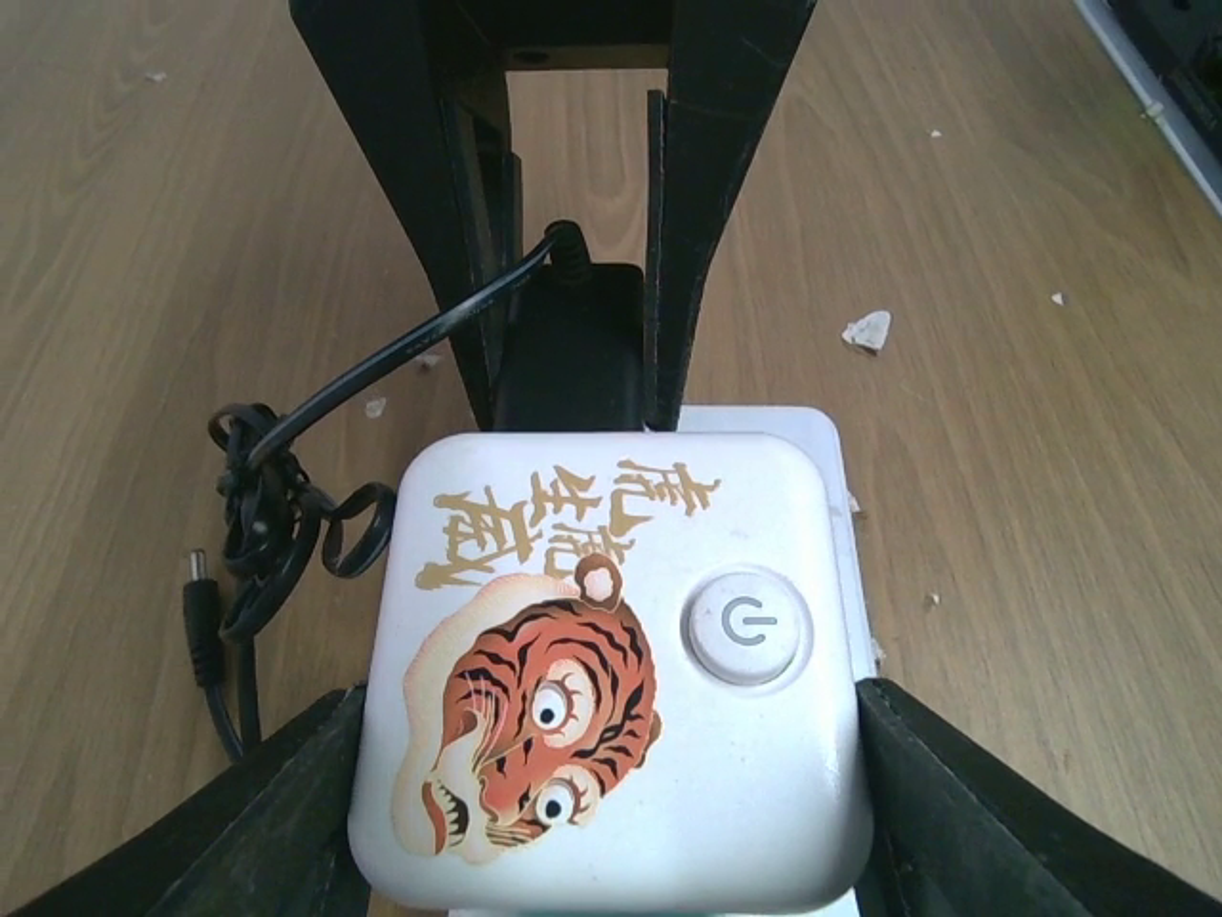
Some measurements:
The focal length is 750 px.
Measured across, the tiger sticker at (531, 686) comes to 3 centimetres.
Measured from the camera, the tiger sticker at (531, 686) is 8 centimetres away.
